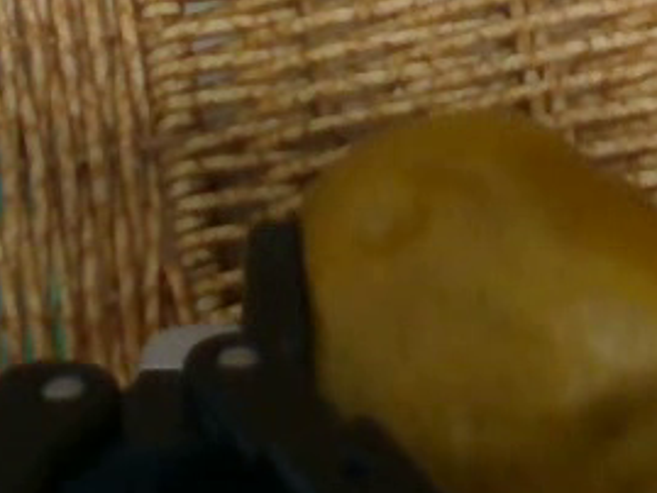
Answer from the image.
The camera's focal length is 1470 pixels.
Which is farther away in this picture, the spot at [213, 411] or the brownish-yellow potato seen at [511, 308]? The brownish-yellow potato seen at [511, 308]
Which is farther away in this picture, the spot at [18, 491] or the spot at [599, 408]? The spot at [599, 408]
Which is farther away in this picture, the spot at [460, 335] or the spot at [484, 20]? The spot at [484, 20]
From the camera, how far is the spot at [611, 472], in m? 0.154 meters
Say the depth of the spot at [81, 396]. Use m. 0.141 meters
